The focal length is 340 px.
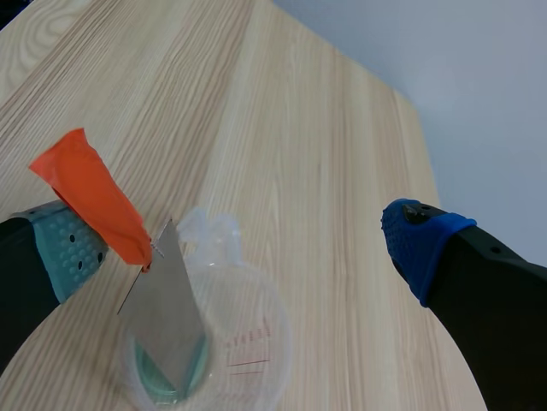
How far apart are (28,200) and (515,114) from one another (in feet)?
2.388

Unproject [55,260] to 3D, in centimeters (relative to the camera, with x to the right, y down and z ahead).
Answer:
(-5.8, 1.5, 8.6)

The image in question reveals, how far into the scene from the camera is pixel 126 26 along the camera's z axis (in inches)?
14.28

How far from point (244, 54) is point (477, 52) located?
1.413 feet

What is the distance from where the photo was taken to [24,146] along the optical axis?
0.250 m

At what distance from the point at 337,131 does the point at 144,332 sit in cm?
40.8

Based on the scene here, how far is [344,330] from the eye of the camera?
33.0 centimetres

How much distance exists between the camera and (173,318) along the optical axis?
171 mm

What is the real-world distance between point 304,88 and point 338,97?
7.1 centimetres

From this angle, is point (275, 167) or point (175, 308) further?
point (275, 167)

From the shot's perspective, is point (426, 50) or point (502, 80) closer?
point (502, 80)

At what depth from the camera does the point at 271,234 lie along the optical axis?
0.338 meters

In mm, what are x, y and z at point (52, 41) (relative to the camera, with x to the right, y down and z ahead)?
(-209, -150, 305)

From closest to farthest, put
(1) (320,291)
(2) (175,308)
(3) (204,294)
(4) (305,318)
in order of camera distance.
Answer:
(2) (175,308) < (3) (204,294) < (4) (305,318) < (1) (320,291)

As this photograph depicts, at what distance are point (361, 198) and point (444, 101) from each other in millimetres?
359

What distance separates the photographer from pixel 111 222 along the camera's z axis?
0.095m

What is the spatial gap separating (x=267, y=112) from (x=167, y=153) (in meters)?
0.157

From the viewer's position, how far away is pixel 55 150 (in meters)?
0.082

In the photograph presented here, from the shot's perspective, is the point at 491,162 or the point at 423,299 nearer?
the point at 423,299

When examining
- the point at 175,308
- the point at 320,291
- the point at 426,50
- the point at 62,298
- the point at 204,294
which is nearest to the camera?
the point at 62,298

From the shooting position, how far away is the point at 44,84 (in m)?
0.282

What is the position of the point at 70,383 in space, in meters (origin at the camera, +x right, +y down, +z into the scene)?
(-0.126, 0.109, 0.200)

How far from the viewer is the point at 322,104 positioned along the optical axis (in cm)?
50.5
